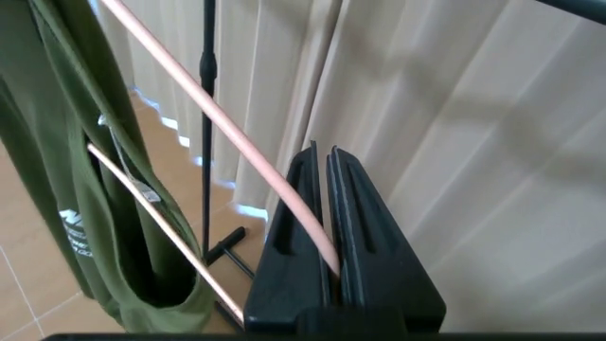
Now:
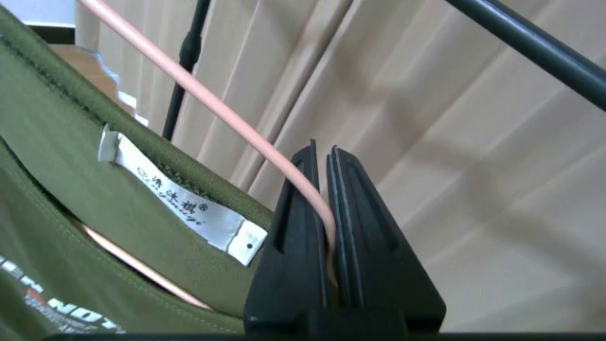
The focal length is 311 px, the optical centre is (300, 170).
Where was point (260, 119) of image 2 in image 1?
[288, 113]
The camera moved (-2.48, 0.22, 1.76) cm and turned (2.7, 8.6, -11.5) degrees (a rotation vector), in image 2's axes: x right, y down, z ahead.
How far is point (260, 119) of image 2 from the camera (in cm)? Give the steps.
Match in image 1: (288, 113)
Lens distortion: small
With the camera's turn undone = (288, 113) rotated by (-2.7, -8.6, 11.5) degrees = (252, 121)
Parallax in x = 252 - 260 = -8 px, too small to triangulate
Depth ≈ 73.9 cm
